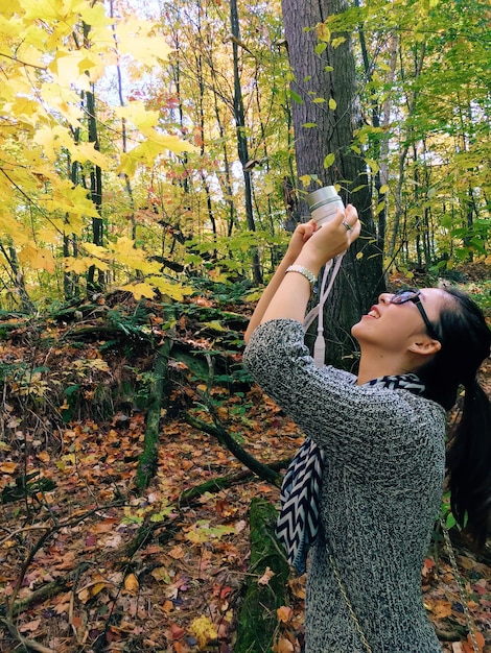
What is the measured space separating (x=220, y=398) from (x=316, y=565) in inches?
163

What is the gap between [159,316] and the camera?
5707mm

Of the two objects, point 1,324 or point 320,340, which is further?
point 1,324

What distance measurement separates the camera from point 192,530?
3.23 meters

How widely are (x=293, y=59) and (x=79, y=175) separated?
31.0ft

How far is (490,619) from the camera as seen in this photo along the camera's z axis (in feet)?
8.32

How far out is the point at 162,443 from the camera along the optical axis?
183 inches

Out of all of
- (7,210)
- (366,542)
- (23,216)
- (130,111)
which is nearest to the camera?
(366,542)

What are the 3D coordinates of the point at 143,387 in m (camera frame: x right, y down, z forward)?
(-1.25, 0.75, 5.05)

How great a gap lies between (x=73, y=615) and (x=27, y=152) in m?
2.70

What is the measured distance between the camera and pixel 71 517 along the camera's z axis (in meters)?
3.12

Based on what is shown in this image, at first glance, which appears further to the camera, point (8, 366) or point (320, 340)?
point (8, 366)

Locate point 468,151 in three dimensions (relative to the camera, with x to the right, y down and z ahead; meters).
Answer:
(2.02, -1.58, 3.71)

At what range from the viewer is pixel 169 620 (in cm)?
259

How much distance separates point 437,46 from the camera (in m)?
7.71

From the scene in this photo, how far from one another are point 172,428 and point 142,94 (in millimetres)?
8973

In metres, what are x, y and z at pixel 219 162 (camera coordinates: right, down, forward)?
(-0.65, -4.21, 10.49)

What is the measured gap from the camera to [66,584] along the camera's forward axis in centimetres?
278

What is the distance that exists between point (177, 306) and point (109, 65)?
12.1 ft

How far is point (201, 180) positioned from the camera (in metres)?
9.70

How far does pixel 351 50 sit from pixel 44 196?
113 inches

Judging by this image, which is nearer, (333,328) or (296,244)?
(296,244)

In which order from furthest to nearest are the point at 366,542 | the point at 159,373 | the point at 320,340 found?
the point at 159,373, the point at 320,340, the point at 366,542
